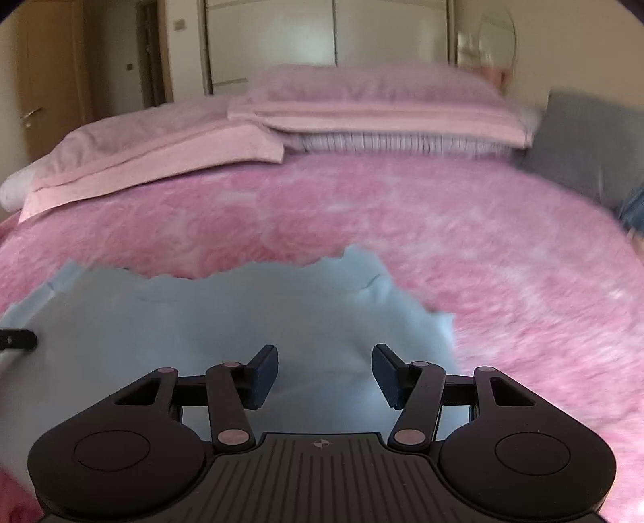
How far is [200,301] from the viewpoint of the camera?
0.225 metres

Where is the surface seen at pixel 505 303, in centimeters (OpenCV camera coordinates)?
(15.6, 1.8, 22.3)

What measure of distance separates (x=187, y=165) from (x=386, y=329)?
0.528 m

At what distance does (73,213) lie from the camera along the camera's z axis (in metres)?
0.497

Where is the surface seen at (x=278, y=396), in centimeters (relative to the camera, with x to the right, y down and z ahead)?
(-2.4, 6.2, 15.5)

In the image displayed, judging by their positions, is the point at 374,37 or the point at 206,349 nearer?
the point at 206,349

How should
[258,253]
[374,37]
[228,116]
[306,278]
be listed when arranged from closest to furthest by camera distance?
[306,278]
[258,253]
[228,116]
[374,37]

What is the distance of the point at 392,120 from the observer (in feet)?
1.800

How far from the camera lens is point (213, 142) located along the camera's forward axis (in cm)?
51.0

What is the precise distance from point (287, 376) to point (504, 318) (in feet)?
0.568

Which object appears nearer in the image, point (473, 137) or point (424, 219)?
point (424, 219)

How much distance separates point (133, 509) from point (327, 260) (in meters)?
0.233

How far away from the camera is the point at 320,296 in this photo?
21.9 cm

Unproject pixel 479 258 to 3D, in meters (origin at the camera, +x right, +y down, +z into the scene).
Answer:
(0.164, -0.024, 0.285)

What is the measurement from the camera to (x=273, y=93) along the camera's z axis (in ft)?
1.751

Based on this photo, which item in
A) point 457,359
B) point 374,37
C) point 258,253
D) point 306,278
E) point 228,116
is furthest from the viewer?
point 374,37

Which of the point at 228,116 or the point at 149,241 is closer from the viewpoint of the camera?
the point at 149,241

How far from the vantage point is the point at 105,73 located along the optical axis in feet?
5.258

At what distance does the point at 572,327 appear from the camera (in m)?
0.189

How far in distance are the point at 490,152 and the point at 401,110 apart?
0.813ft

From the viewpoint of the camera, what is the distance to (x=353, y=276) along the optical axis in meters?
0.233

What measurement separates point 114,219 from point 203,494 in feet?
1.795

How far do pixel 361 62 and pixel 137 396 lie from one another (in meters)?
1.898
